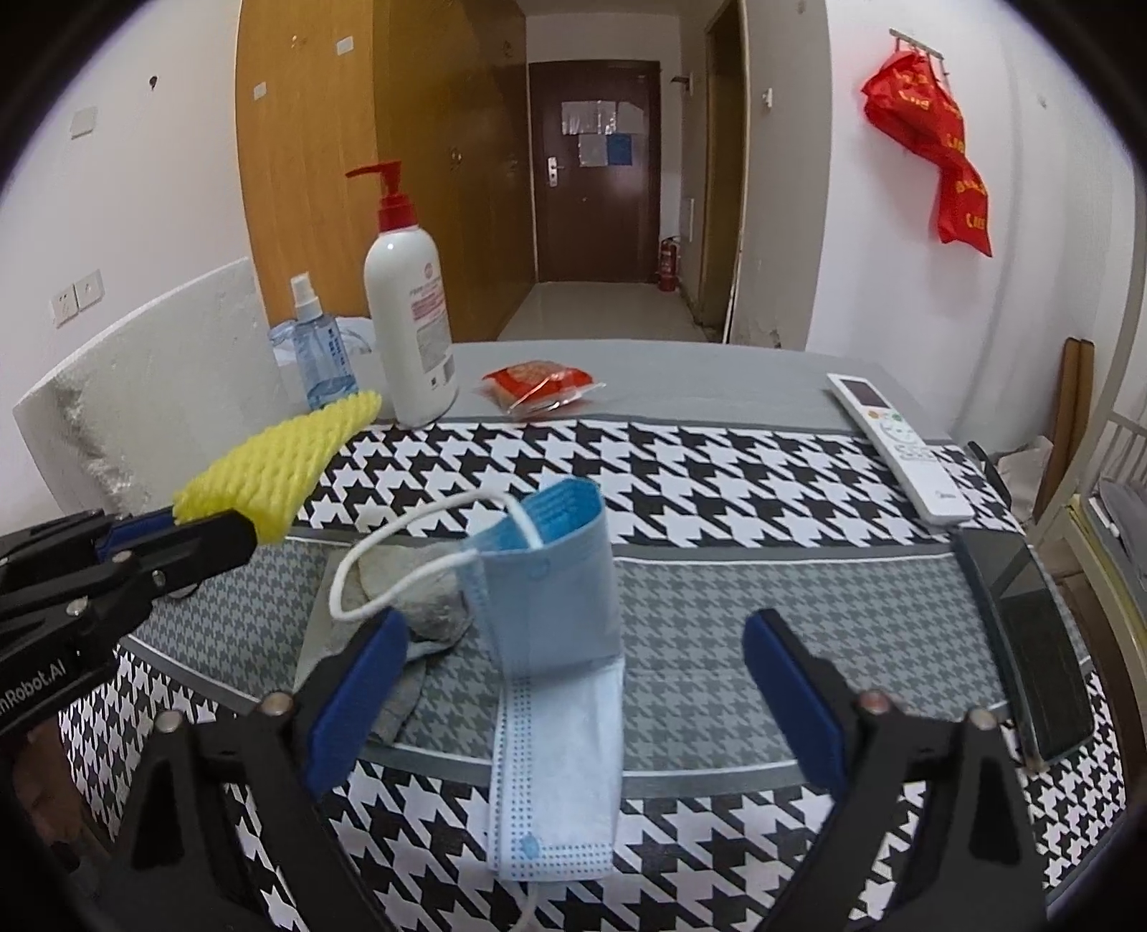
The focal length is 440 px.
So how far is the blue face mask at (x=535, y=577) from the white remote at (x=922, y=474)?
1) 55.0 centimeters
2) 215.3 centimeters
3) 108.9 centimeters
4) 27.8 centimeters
4)

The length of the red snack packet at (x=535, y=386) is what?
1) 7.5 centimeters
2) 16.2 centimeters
1)

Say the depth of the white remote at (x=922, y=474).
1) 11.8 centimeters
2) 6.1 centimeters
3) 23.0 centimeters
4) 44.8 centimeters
3)

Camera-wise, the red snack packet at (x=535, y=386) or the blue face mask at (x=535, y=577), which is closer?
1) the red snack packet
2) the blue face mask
2)

